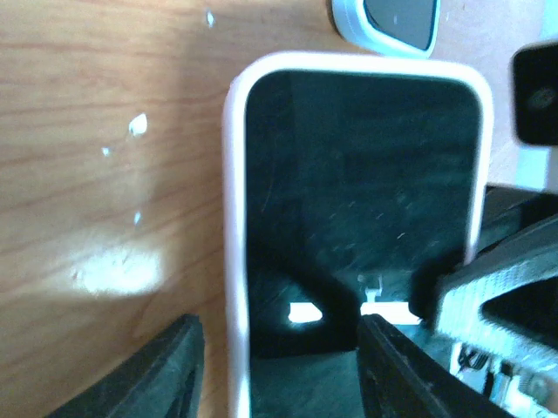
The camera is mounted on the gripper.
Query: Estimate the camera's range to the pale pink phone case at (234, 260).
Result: 8.4 cm
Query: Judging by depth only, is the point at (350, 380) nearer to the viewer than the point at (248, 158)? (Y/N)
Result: N
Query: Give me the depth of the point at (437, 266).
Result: 10.2 cm
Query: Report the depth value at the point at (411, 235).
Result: 9.7 cm
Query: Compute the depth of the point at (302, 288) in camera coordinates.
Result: 9.1 cm
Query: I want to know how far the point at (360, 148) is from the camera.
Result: 8.7 cm
